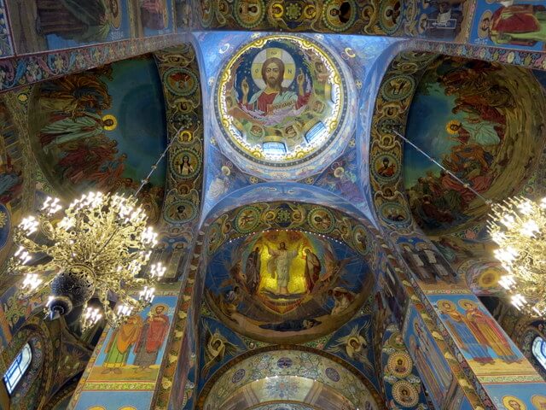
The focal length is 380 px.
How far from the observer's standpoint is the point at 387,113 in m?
10.8

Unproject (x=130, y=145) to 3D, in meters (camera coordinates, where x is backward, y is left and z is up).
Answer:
(-10.27, 3.89, 1.62)

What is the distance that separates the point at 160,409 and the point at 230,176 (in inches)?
283

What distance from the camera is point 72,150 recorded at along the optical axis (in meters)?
9.38

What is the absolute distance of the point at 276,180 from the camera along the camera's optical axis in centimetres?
1208

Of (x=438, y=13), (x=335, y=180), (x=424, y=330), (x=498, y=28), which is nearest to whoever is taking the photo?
(x=498, y=28)

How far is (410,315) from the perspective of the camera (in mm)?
8547

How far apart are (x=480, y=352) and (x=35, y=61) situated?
8.10 meters

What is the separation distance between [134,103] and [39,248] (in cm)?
523

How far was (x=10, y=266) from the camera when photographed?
525 cm

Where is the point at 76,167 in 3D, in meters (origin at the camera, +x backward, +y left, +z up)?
(-9.59, 5.03, 0.95)

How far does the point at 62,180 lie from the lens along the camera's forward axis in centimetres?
942

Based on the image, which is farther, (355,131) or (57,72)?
(355,131)

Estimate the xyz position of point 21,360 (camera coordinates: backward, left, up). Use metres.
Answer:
(-9.08, 6.08, -3.76)

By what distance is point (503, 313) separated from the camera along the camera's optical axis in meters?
10.9

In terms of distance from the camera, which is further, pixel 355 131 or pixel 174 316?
pixel 355 131

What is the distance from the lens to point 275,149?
13.3 m

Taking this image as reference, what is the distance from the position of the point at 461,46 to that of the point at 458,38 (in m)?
0.16

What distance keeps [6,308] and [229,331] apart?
6252 mm

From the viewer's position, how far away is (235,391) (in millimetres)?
11734

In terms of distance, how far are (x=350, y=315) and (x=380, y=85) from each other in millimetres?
7190

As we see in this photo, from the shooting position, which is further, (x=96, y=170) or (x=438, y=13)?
(x=96, y=170)

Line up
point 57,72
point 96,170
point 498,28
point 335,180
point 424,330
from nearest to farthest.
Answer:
1. point 57,72
2. point 498,28
3. point 424,330
4. point 96,170
5. point 335,180
